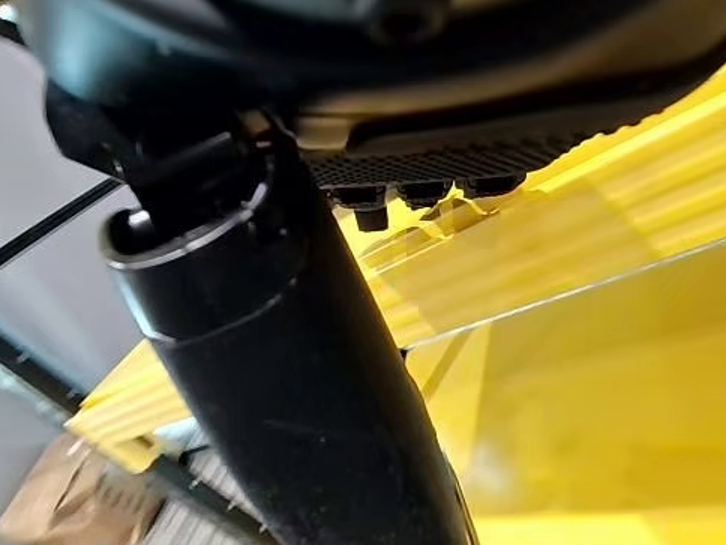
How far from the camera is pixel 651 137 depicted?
14.4 centimetres

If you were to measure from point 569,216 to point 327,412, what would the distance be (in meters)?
0.14

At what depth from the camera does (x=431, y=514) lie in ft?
0.22

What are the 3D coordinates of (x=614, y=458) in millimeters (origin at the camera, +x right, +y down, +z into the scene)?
(254, 188, 437)

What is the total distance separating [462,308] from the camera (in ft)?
0.68

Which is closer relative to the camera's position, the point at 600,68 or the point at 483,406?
the point at 600,68

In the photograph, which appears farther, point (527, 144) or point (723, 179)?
point (723, 179)

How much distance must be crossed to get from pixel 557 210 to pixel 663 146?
1.42 inches

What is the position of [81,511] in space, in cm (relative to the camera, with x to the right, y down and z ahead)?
(-77.4, 65.7, 120.1)

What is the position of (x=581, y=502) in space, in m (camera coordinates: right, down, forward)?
(0.218, 0.229, 0.429)

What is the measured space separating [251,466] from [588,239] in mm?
150

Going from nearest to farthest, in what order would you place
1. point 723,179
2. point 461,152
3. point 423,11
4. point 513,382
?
1. point 423,11
2. point 461,152
3. point 723,179
4. point 513,382

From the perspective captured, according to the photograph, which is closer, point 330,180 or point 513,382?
point 330,180

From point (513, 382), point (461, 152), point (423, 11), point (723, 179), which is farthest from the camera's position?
point (513, 382)

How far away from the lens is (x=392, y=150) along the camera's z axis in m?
0.06

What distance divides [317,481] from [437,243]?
141 millimetres

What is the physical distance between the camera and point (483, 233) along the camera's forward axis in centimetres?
18.1

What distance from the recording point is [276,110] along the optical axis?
0.06 metres

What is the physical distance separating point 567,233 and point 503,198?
2.7 centimetres

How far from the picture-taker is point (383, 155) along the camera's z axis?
67 mm

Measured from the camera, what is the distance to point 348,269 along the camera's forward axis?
6.2 cm

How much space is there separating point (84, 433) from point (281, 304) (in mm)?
508

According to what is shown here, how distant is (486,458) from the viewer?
0.54 meters
